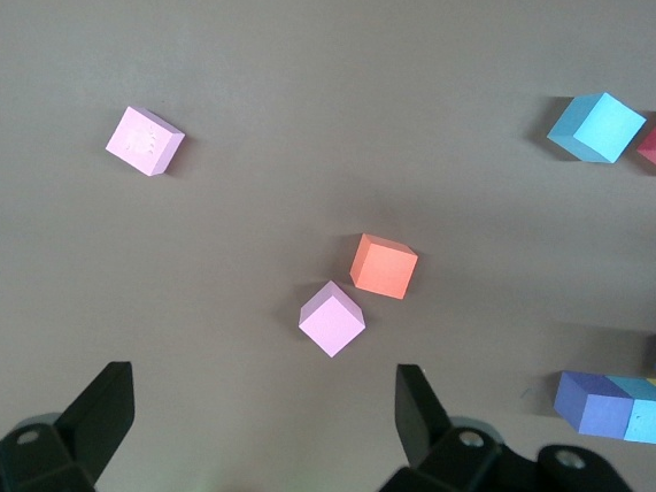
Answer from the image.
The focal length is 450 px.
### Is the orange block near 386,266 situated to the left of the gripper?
no

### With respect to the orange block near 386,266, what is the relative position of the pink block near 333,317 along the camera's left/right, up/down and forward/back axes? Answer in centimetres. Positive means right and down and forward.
[-6.4, +6.6, +1.1]

